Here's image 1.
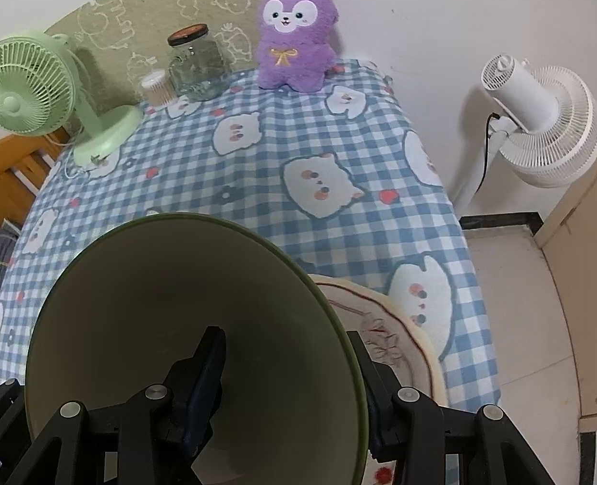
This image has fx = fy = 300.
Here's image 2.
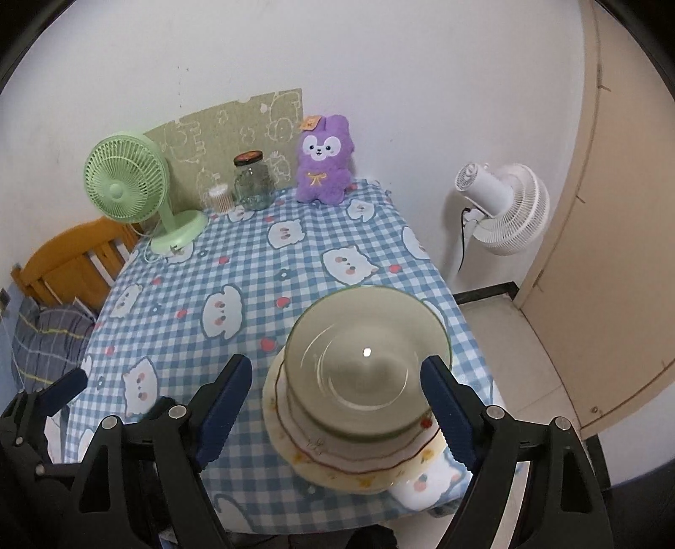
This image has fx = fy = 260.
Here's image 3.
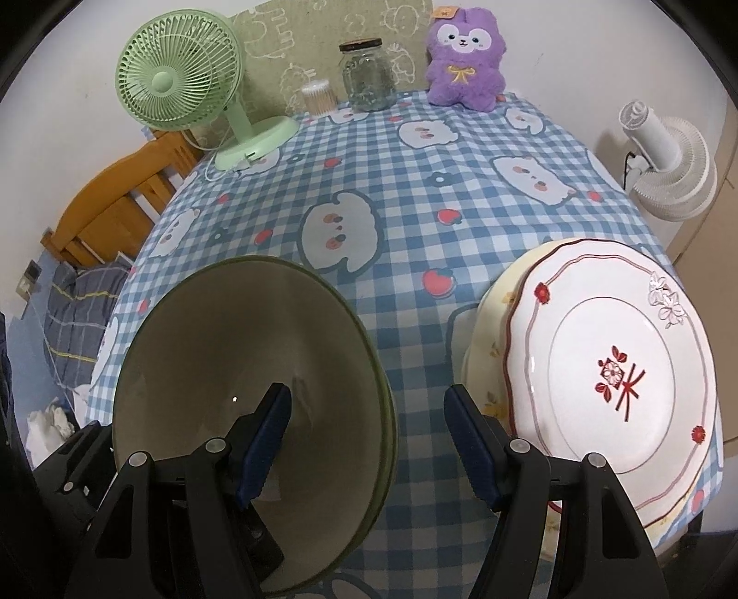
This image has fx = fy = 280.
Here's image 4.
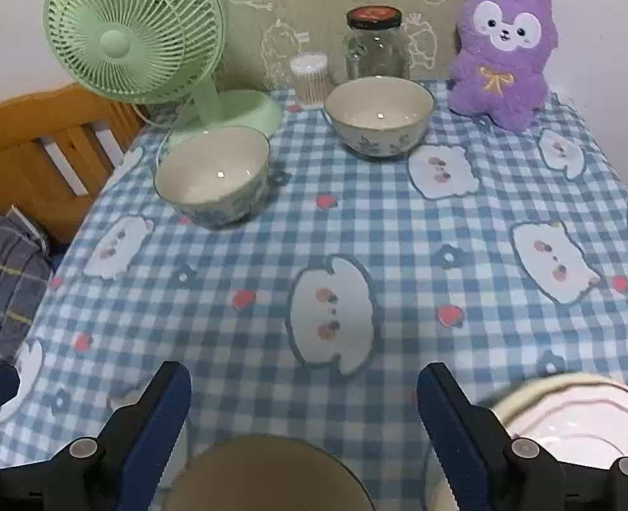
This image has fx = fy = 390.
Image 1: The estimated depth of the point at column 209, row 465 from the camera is 10.3 cm.
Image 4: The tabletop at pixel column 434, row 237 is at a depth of 37.5 cm.
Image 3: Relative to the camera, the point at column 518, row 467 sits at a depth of 6.4 cm.
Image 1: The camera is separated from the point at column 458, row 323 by 23.5 cm.
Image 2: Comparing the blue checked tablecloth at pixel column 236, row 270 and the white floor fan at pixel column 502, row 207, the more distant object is the white floor fan.
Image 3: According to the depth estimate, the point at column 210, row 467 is 6.2 cm from the camera.
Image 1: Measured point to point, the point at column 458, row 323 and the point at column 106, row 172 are 54.1 cm apart.
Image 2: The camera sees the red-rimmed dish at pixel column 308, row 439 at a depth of 21.6 cm.
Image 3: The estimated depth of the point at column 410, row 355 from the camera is 18.4 cm.
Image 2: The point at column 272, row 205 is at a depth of 61.8 cm.
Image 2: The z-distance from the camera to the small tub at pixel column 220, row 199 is 57.6 cm.
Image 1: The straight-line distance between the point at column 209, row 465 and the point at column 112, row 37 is 67.4 cm.
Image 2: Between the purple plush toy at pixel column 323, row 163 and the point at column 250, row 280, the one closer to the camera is the point at column 250, row 280.
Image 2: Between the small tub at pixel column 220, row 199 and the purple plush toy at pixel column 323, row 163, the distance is 26.8 cm.
